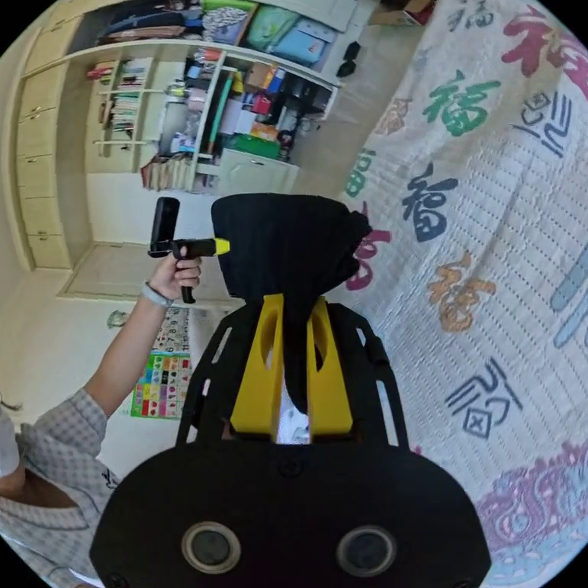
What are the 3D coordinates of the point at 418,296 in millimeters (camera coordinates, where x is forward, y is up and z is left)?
(159, -1, -102)

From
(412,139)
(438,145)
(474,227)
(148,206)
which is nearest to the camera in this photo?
(474,227)

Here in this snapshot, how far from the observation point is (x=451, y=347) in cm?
12.6

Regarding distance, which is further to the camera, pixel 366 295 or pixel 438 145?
pixel 366 295

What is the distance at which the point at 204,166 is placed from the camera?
5.074ft

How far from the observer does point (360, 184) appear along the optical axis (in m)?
0.242

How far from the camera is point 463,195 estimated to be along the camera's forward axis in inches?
4.78

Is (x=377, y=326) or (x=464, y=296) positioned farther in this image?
(x=377, y=326)

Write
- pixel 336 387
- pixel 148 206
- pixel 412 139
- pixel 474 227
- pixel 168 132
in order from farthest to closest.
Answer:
pixel 148 206 → pixel 168 132 → pixel 412 139 → pixel 474 227 → pixel 336 387

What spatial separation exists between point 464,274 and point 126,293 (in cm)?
233.5

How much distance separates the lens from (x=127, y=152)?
1448 mm

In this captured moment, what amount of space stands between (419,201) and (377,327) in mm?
126

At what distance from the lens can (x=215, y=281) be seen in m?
2.252

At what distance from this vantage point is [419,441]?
13.1 cm

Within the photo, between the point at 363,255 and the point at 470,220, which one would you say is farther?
the point at 363,255

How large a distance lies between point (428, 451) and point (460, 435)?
3.3 cm

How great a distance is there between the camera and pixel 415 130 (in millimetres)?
157

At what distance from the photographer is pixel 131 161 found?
1501 mm

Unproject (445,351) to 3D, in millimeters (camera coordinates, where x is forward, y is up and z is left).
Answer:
(130, -40, -110)

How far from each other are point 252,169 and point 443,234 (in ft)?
6.104

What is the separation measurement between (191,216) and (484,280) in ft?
8.387

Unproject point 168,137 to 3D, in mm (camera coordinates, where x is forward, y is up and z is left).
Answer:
(1431, 1411, 1112)

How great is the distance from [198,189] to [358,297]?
79.30 inches
